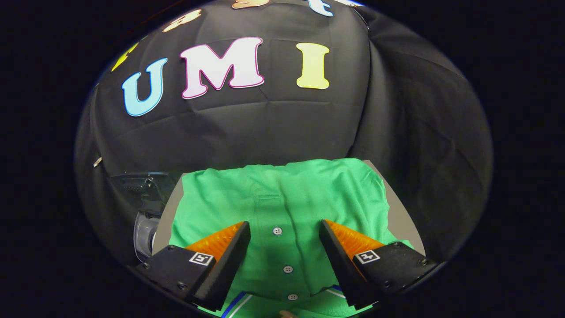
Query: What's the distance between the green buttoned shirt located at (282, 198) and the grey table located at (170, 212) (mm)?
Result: roughly 187 mm
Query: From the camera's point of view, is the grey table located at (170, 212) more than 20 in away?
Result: no
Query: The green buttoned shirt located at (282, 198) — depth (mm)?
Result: roughly 177 mm
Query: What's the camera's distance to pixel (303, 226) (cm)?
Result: roughly 14.5 cm
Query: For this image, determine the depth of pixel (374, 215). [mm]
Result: roughly 143 mm
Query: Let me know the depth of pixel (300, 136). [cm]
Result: roughly 71.0 cm
